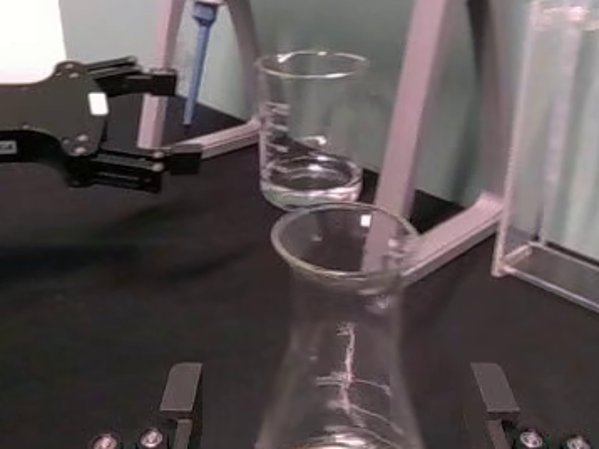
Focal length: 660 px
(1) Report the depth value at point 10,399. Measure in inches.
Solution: Approx. 13.8 in
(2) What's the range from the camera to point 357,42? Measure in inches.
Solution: Approx. 23.4 in
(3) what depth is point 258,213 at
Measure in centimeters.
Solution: Approx. 54.2 cm
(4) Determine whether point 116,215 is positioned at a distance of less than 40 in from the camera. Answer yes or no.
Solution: Yes
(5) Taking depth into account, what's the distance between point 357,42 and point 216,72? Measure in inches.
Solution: Approx. 8.9 in
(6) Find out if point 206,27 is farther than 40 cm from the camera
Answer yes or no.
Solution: Yes
